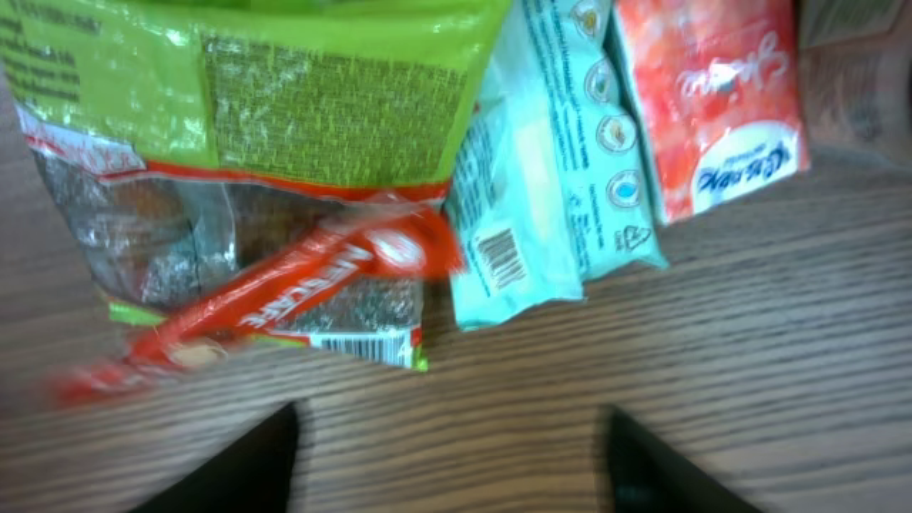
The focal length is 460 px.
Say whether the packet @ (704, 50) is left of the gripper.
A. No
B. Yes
A

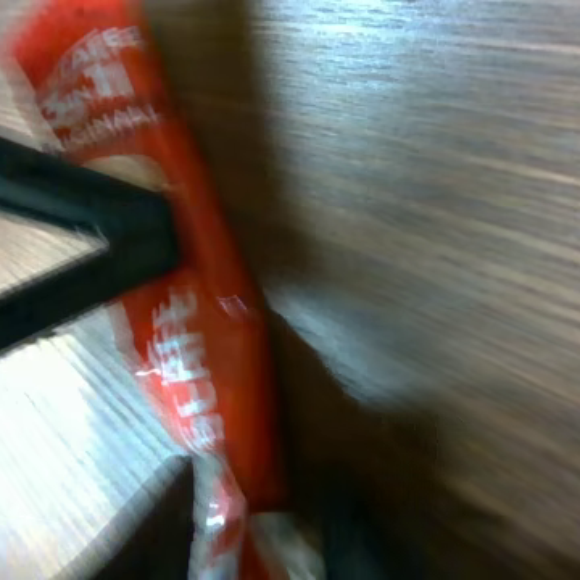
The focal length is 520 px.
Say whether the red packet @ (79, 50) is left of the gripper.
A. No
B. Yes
B

